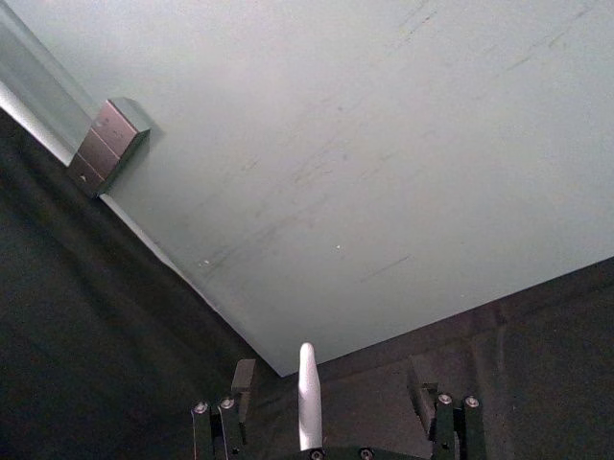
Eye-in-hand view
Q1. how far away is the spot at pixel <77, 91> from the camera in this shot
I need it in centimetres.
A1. 82 centimetres or so.

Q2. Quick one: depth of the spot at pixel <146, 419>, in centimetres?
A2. Approximately 90 centimetres.

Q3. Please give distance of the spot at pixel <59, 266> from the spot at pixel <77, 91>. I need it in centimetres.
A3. Around 40 centimetres, point to point.

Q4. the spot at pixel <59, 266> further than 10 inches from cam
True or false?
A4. True.

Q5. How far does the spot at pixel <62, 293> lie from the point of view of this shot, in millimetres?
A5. Approximately 858 millimetres.

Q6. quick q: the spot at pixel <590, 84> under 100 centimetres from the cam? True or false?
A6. True.

